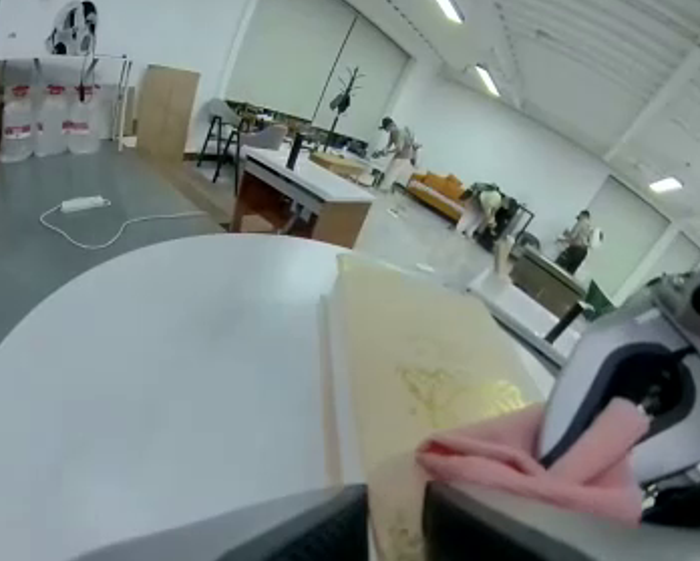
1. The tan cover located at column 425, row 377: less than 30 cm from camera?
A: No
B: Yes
B
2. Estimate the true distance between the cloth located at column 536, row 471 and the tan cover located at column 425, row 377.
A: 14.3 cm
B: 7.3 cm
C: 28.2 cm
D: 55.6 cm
B
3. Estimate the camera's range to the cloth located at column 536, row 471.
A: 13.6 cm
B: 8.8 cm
B
